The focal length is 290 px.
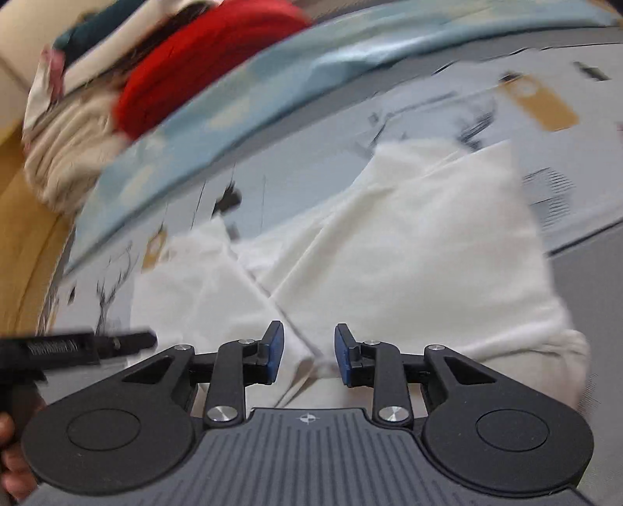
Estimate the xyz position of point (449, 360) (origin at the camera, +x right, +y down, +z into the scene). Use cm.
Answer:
(4.5, 3.1, 8.1)

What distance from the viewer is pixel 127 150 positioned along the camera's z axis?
0.67 metres

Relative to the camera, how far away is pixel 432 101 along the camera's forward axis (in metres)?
0.32

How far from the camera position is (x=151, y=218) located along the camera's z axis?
1.777 ft

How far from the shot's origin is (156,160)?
63.7 centimetres

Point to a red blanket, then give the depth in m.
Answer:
[203, 58], 0.523 m

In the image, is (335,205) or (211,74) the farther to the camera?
(211,74)

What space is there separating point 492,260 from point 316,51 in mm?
567

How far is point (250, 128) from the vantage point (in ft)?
1.63

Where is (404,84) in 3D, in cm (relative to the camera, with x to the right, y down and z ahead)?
(14.4, -26.9, 36.5)

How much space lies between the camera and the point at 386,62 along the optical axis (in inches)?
15.98

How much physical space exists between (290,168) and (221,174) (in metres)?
0.16

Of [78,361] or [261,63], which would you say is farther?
[261,63]

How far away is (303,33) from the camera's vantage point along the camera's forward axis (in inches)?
19.83

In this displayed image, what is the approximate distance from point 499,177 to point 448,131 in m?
0.12

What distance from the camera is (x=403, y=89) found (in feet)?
1.18

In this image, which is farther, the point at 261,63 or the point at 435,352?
the point at 261,63

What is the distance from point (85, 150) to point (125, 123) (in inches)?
8.82
